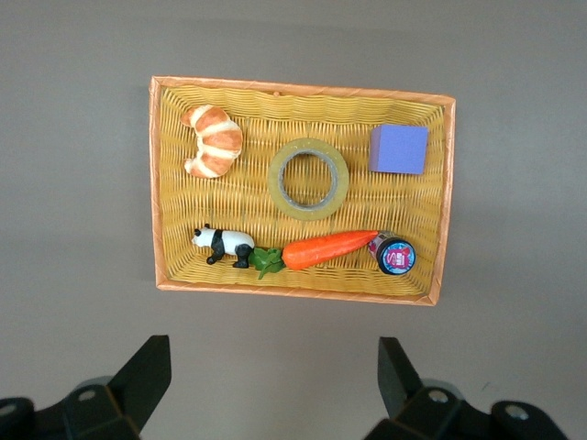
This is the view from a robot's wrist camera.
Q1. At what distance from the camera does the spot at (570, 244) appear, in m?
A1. 0.546

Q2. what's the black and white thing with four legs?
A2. it's a small toy panda.

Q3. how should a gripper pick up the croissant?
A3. gently, around its thick middle

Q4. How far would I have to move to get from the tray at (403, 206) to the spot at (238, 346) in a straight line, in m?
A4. 0.337

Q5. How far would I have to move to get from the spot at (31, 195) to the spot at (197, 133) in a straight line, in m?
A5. 0.279

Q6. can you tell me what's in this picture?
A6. a wicker basket on a grey surface holds a croissant, a roll of tape, a purple-blue block, a toy panda, a carrot and a small jar with a dark lid, with two black gripper fingers at the bottom of the view.

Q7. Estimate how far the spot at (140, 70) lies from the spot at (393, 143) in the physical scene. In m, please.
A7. 0.370

